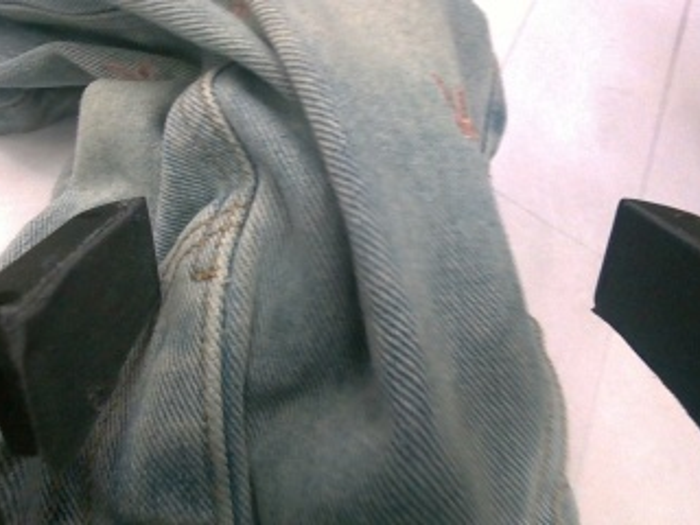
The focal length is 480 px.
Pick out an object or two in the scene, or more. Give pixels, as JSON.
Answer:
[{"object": "denim garment", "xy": [342, 252]}]

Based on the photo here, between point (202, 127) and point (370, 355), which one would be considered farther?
point (202, 127)

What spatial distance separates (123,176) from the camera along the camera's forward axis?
117mm

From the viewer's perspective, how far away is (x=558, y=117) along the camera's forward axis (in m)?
0.25

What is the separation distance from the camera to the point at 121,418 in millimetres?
72

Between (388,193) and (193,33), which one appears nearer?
(388,193)

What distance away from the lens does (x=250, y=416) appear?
0.08m

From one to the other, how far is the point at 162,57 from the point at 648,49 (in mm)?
287

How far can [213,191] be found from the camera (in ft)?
0.32

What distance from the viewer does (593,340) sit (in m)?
0.20

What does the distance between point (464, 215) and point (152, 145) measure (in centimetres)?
7.7

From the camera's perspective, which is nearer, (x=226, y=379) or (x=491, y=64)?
(x=226, y=379)

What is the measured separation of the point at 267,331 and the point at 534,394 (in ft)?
0.16

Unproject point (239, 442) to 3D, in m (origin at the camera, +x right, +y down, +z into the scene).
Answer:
(-0.019, 0.031, 0.081)

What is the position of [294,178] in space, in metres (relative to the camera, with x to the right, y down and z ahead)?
(-0.010, -0.015, 0.085)

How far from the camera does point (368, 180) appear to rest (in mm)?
76

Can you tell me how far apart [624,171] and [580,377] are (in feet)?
0.38

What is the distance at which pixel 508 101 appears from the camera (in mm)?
240
